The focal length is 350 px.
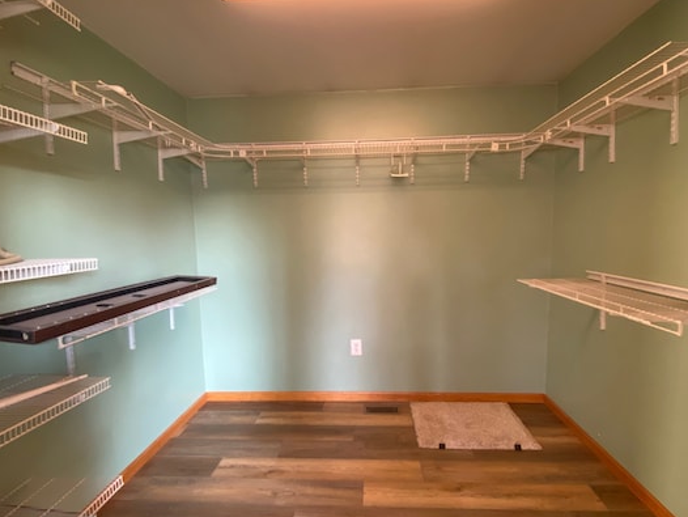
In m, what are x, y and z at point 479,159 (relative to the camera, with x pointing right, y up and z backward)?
(0.99, 0.71, -2.51)

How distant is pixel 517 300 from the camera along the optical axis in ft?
8.36

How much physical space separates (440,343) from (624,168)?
1574 mm

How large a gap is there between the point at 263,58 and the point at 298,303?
1623 millimetres

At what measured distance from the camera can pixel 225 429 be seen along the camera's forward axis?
2370 millimetres

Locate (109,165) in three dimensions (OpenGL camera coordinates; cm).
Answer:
(-121, 48, -187)

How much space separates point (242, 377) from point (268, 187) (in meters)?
1.50

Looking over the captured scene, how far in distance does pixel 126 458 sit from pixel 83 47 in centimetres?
211

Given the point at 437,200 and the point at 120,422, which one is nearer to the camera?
the point at 120,422

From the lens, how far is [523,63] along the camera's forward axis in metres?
2.13

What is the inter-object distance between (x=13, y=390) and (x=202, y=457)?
1.17 metres

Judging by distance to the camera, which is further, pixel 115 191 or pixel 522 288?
pixel 522 288

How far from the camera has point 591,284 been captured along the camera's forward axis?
6.25ft

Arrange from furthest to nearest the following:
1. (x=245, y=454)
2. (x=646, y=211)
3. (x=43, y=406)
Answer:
(x=245, y=454) > (x=646, y=211) > (x=43, y=406)

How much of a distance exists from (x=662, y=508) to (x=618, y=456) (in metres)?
0.30

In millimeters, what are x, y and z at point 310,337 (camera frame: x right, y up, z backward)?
(-252, -613, -2693)

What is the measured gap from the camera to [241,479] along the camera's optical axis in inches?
74.4

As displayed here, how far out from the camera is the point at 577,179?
7.21 feet

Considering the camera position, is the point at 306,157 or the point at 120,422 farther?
the point at 306,157

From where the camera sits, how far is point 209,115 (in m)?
2.64

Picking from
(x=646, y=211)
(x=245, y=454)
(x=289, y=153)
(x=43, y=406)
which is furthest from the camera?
(x=289, y=153)

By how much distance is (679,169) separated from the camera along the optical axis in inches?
56.9

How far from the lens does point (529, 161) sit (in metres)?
2.49
